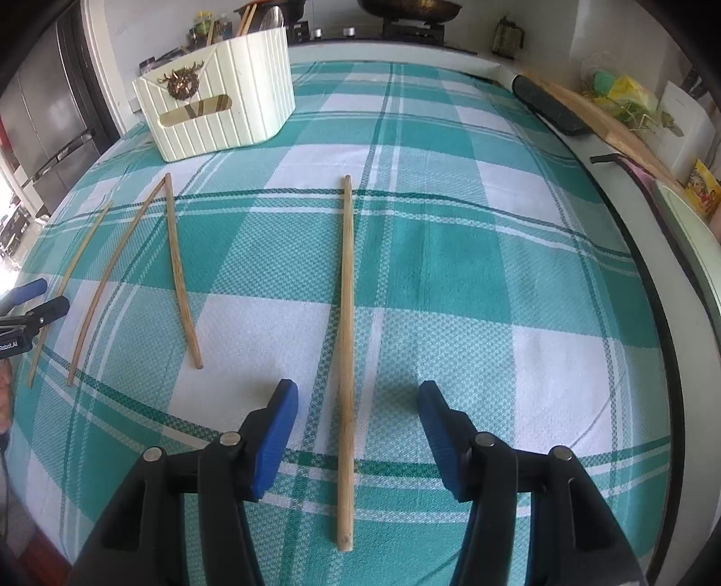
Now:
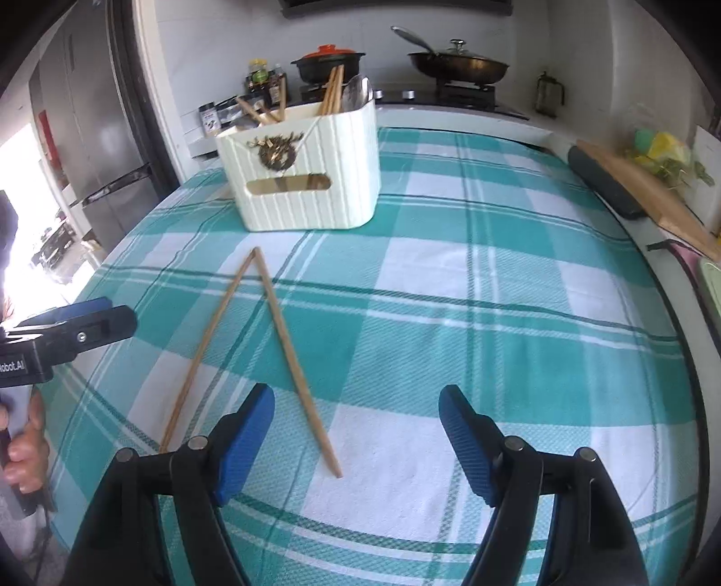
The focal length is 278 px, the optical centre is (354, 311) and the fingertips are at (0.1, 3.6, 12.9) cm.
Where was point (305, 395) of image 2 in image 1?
[180, 290]
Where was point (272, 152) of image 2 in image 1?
[178, 82]
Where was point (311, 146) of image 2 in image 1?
[212, 70]
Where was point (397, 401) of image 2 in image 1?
[264, 286]
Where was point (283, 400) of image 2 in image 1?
[164, 299]
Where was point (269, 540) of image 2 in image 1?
[143, 444]
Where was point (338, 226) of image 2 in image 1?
[243, 143]
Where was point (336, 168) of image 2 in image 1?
[235, 87]
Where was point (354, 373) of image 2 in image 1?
[228, 263]
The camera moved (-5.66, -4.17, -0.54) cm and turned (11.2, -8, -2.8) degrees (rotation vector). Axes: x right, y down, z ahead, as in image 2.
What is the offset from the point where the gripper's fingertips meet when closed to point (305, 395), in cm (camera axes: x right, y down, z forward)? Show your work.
In image 1: (180, 290)
Lens distortion: too large to triangulate
Depth ≈ 17.1 cm
Right of the camera ≈ -3.2 cm
Down from the camera ≈ 5.4 cm
Offset = (right, down, depth) − fingertips = (-3.2, 5.4, 17.1) − (0.1, 3.6, 12.9) = (-3.3, 1.8, 4.2) cm
Between the fingers? no
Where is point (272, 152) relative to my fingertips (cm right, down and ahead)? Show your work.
In image 1: (178, 82)
Lens distortion: too large to triangulate
Depth ≈ 22.3 cm
Right of the camera ≈ -7.8 cm
Down from the camera ≈ -15.1 cm
Offset = (right, down, depth) − fingertips = (-7.8, -15.1, 22.3) − (0.1, 3.6, 12.9) = (-7.9, -18.7, 9.4) cm
Between the fingers? no
